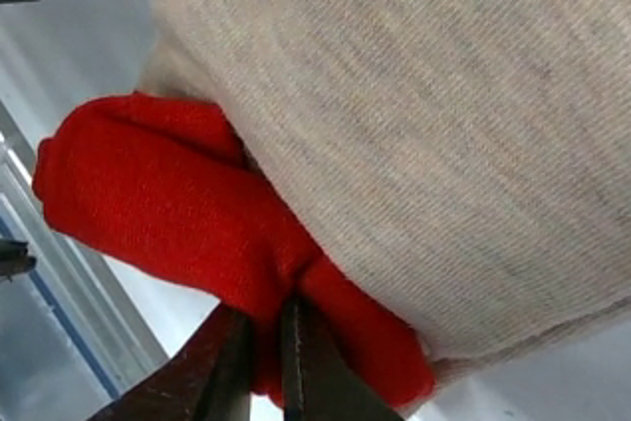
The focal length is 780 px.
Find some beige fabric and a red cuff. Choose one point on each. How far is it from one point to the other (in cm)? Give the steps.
Beige fabric: pixel (548, 16), depth ≈ 8.9 cm
Red cuff: pixel (143, 177), depth ≈ 13.0 cm
Offset in the image plane ≈ 5.7 cm
Depth offset = 13.0 - 8.9 = 4.1 cm
Straight-line distance = √(offset in the image plane² + depth offset²) = √(5.7² + 4.1²) = 7.0 cm
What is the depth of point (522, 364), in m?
0.132
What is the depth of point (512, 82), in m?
0.095
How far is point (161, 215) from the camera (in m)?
0.129
